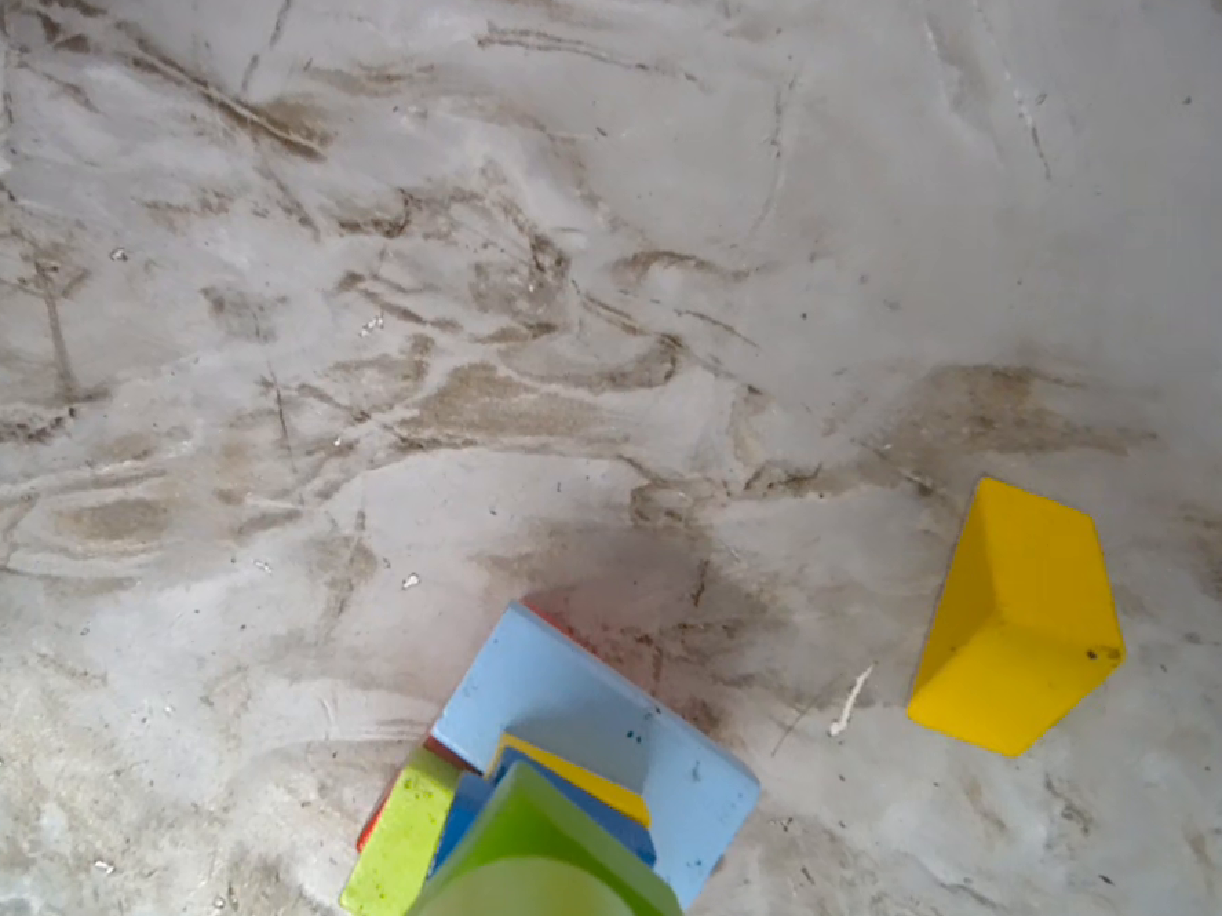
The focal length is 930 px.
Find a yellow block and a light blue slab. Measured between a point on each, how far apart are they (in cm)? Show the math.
Yellow block: pixel (1022, 643), depth ≈ 20.0 cm
Light blue slab: pixel (536, 689), depth ≈ 18.1 cm
Difference across the image ≈ 10.5 cm
Depth difference = 20.0 − 18.1 = 1.9 cm
Total distance = √(difference across the image² + depth difference²) = √(10.5² + 1.9²) = 10.7 cm
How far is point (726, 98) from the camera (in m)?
0.226
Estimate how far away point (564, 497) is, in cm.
22.6
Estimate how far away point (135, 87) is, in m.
0.227
